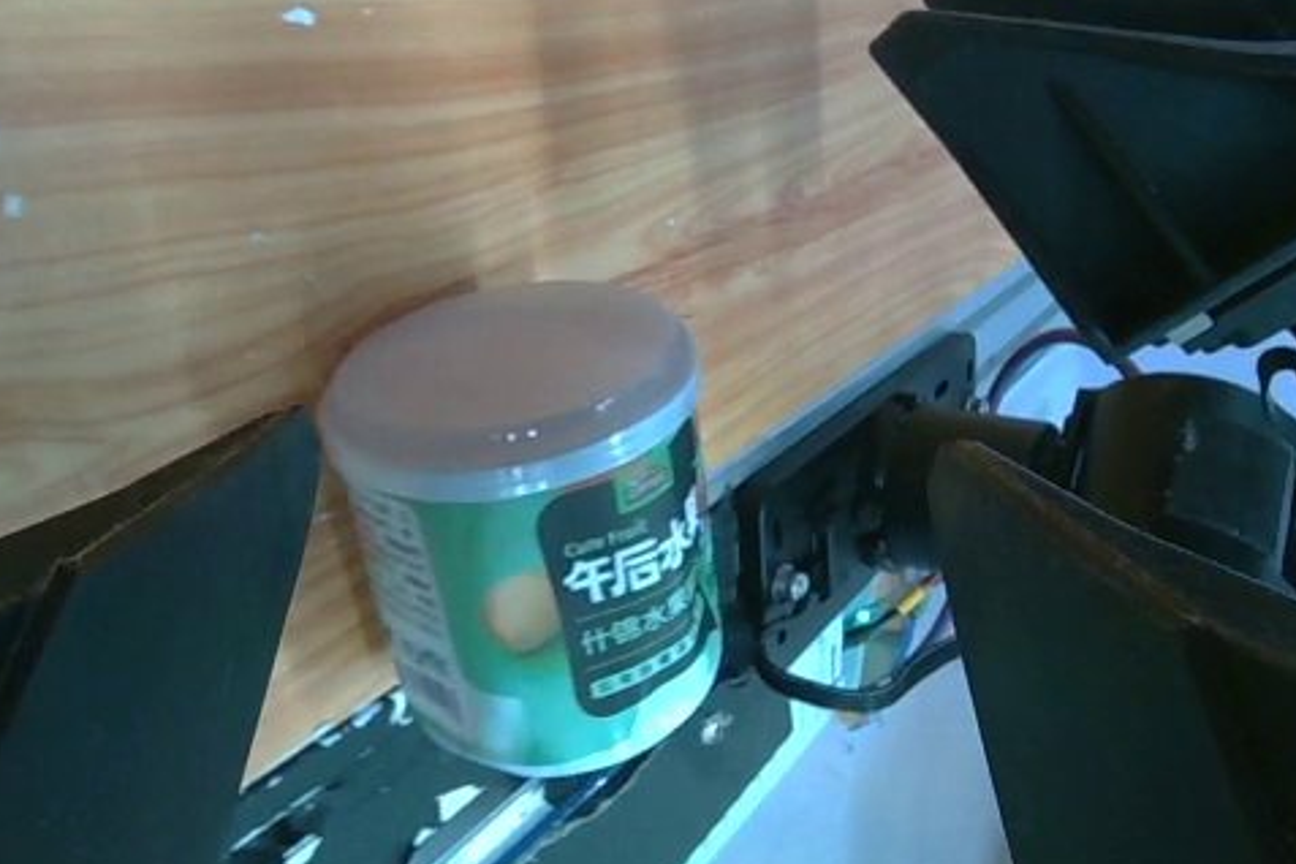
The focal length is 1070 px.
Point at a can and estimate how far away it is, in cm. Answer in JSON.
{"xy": [509, 430], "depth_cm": 16.6}
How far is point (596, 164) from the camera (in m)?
0.263
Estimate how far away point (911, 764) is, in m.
0.489
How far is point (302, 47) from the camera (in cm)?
19.1
